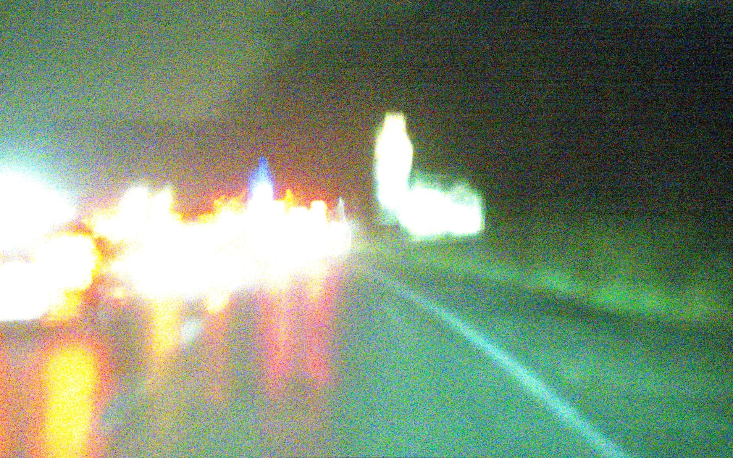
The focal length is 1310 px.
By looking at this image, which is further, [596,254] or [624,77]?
[624,77]

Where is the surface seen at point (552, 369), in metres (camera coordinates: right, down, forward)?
(1.81, 1.38, 12.50)

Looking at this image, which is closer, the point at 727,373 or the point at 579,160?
the point at 727,373

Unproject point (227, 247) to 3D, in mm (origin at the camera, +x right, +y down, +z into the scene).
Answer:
(-3320, 562, 31724)

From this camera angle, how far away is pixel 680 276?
79.7 ft

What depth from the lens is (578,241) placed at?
96.7ft

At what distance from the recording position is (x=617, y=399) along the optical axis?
1068 cm

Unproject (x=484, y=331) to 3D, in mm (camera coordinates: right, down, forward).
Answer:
(1433, 1257, 15522)

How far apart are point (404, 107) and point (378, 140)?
1.33 metres

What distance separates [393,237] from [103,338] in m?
24.0

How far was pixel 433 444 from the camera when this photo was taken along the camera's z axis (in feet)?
28.4

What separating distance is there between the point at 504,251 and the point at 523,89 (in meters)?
24.4

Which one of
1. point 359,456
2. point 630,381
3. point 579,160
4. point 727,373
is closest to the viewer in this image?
point 359,456

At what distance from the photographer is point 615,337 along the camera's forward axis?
16351 millimetres

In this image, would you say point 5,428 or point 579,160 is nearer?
point 5,428

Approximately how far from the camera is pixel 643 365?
43.4ft

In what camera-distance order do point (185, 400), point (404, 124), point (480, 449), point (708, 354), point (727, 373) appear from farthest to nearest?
point (404, 124) → point (708, 354) → point (727, 373) → point (185, 400) → point (480, 449)

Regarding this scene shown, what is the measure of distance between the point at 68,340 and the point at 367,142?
87.7ft

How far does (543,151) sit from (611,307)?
88.3 ft

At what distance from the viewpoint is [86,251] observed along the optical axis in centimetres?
1543

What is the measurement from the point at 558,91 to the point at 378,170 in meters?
11.6

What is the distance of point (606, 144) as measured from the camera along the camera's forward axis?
3775 centimetres

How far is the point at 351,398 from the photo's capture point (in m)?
10.6
